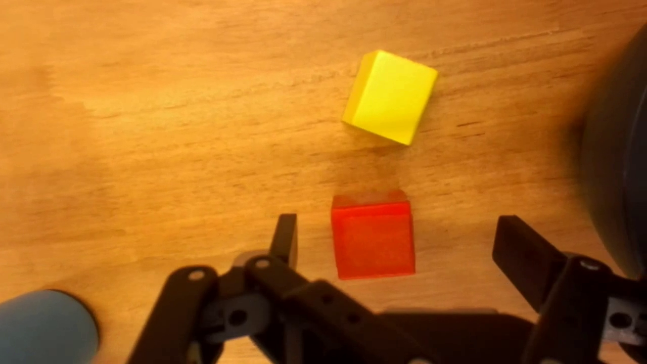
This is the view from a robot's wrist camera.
the orange-red block at (x=375, y=242) breadth: 37 millimetres
grip width for the yellow block at (x=391, y=98): 35 millimetres
